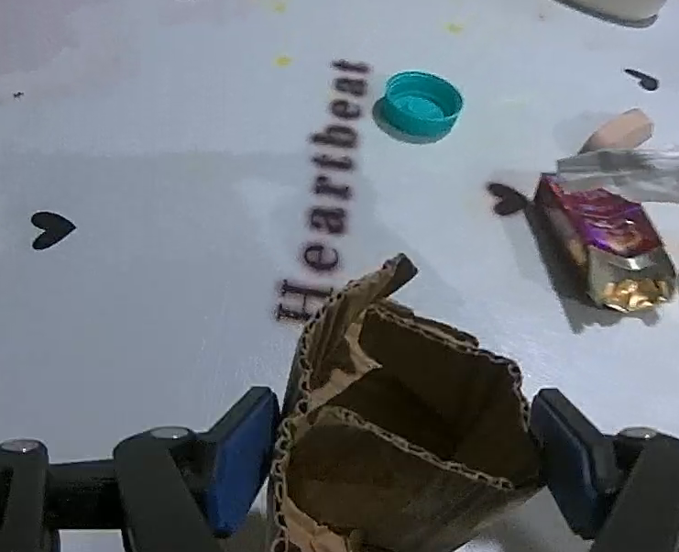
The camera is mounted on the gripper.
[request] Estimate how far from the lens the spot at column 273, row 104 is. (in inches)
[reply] It's roughly 16.3 inches from the lens.
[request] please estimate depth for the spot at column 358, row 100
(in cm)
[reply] Estimated at 43.0 centimeters.
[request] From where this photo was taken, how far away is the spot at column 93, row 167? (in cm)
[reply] It's about 35.8 centimeters away.
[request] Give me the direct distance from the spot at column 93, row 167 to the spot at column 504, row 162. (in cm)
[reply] Just about 24.6 centimeters.
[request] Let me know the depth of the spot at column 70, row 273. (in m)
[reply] Around 0.314 meters.
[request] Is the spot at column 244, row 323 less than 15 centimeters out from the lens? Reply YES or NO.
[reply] NO
